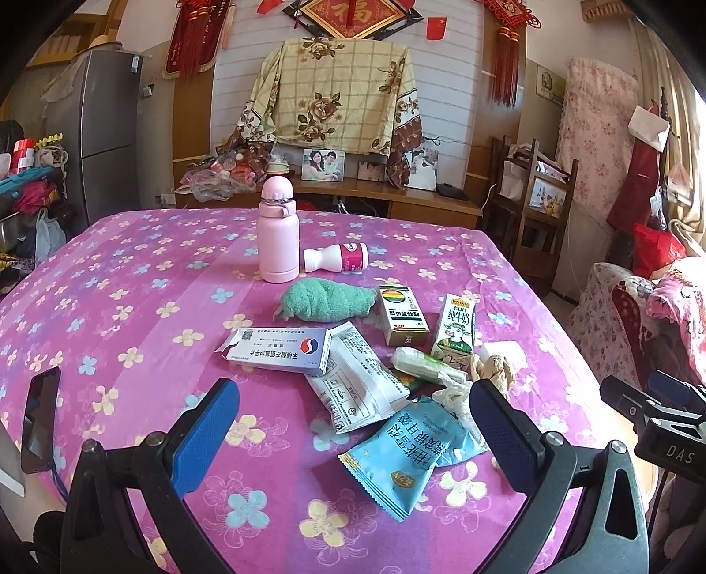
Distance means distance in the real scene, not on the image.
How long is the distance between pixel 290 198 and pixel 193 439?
14.72 inches

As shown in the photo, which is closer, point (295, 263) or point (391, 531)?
point (391, 531)

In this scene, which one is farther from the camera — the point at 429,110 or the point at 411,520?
the point at 429,110

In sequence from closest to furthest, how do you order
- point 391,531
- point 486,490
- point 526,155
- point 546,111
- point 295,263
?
point 391,531 → point 486,490 → point 295,263 → point 526,155 → point 546,111

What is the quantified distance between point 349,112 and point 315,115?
19.6 centimetres

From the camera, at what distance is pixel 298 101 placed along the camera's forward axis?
124.3cm

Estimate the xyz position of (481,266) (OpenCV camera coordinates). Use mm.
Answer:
(302, -88, 582)

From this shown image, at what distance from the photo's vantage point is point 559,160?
3.884ft

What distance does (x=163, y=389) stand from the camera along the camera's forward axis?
0.767 ft

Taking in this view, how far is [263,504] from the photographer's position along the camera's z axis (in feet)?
0.534

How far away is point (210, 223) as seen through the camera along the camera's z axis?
667 mm

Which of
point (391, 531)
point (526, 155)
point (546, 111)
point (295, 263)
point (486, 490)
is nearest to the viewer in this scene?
point (391, 531)

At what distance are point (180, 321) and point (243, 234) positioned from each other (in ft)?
1.105

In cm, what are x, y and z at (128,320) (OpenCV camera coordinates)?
(-34.6, 2.6, 31.1)

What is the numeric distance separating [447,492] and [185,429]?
0.703ft

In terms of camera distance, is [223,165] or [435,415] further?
[223,165]

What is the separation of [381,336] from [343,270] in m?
0.165

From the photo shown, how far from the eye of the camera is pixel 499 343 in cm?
30.8

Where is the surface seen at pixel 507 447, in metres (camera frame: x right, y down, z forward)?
(0.053, 0.049, 0.072)

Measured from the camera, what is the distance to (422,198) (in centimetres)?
140.2

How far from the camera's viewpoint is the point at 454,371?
0.846 feet

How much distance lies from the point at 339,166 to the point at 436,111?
29.00 inches

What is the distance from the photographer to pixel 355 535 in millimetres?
150
